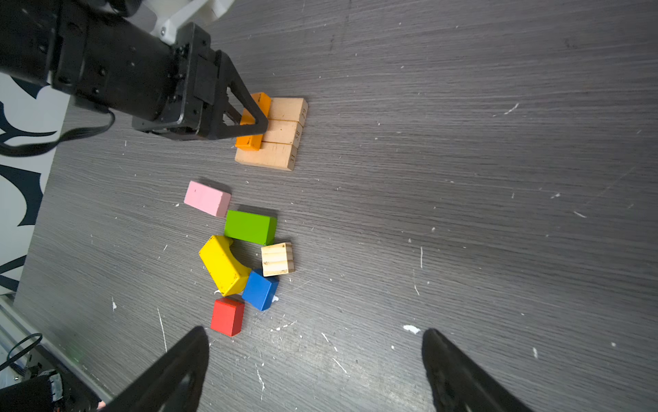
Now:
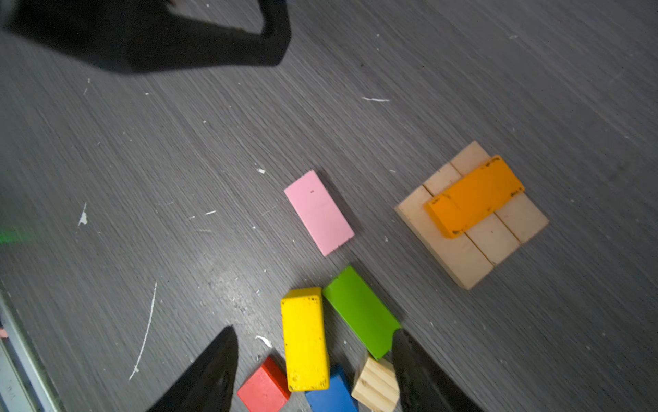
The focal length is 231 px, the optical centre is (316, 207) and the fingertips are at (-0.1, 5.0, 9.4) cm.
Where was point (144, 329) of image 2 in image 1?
[162, 339]
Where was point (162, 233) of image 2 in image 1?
[150, 279]
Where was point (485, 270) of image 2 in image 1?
[288, 150]
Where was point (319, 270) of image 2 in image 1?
[223, 227]
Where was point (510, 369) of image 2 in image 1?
[345, 188]
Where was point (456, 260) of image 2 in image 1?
[273, 159]
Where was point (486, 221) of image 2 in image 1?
[274, 126]
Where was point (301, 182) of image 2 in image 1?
[188, 190]
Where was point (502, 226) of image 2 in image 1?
[283, 121]
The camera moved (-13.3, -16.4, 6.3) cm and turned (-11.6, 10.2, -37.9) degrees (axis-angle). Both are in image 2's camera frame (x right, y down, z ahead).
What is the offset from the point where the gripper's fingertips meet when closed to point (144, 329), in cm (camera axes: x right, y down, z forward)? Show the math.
Match in image 1: (162, 339)
Lens distortion: small
Corrected for the turn = (162, 339) rotated by (11.6, -10.2, 37.9) degrees = (63, 156)
Parallax in y = 156 − 329 = -173 px
Pixels from centre = 156 − 207 = -51 px
Depth = (focal length × move down − pixels from centre × move ahead) / parallax = (231 × (-16.4) − (-51) × 6.3) / (-173) = (-3788.4 − (-321.3)) / (-173) = -3467.1 / (-173) = 20.0 cm
Right of the camera ≈ -14.9 cm
Down from the camera ≈ 9.9 cm
From the fingertips = (right, down, depth) − fingertips = (-14.9, 9.9, 20.0) − (-0.1, 5.0, 9.4) = (-14.8, 4.9, 10.6) cm
If I closed now, would that point be between the fingertips? no
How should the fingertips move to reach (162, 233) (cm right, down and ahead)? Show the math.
Match in image 1: (150, 279)
Lens distortion: small
Corrected for the turn = (150, 279) rotated by (11.6, -10.2, 37.9) degrees = (83, 90)
Parallax in y = 90 − 233 = -143 px
Pixels from centre = 90 − 207 = -117 px
Depth = (focal length × move down − pixels from centre × move ahead) / parallax = (231 × (-16.4) − (-117) × 6.3) / (-143) = (-3788.4 − (-737.1)) / (-143) = -3051.3 / (-143) = 21.3 cm
Right of the camera = (x − centre x) × depth / focal length = (162 − 316) × 21.3 / 231 = -14.2 cm
Down from the camera = (y − centre y) × depth / focal length = (233 − 207) × 21.3 / 231 = 2.4 cm
From the fingertips = (right, down, depth) − fingertips = (-14.2, 2.4, 21.3) − (-0.1, 5.0, 9.4) = (-14.1, -2.6, 11.9) cm
If I closed now, would that point be between the fingertips? no
